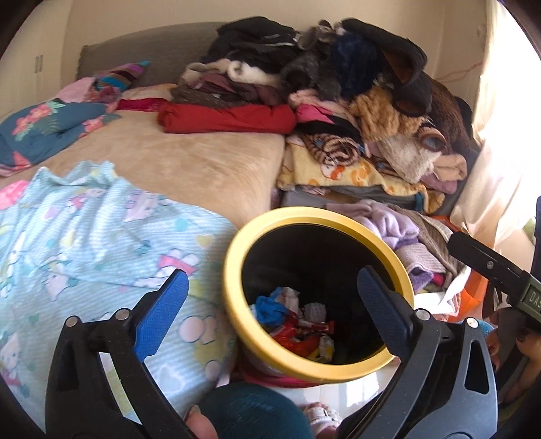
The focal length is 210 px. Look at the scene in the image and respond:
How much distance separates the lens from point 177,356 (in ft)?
0.537

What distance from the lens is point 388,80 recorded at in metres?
0.556

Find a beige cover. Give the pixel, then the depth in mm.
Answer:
(189, 162), 481 mm

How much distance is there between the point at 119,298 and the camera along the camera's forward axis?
184 millimetres

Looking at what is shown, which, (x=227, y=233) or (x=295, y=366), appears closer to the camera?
(x=295, y=366)

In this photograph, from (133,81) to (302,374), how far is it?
1713 millimetres

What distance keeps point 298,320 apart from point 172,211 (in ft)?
1.033

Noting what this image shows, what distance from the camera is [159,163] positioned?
0.454 meters

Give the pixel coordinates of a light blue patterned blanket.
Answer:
(85,230)

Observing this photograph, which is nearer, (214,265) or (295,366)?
(295,366)

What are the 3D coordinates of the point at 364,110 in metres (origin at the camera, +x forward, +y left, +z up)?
(0.618, -0.336, 0.372)

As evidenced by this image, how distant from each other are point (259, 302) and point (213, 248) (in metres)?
0.168

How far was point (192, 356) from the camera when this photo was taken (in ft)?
0.571

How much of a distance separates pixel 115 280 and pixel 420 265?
0.636 m

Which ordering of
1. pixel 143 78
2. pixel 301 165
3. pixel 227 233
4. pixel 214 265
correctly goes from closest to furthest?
pixel 214 265 < pixel 227 233 < pixel 301 165 < pixel 143 78

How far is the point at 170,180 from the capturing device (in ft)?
1.320

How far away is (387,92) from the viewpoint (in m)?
0.582

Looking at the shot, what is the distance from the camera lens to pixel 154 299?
0.076 meters

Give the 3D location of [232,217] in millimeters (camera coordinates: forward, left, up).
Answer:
(373, 68, -4)
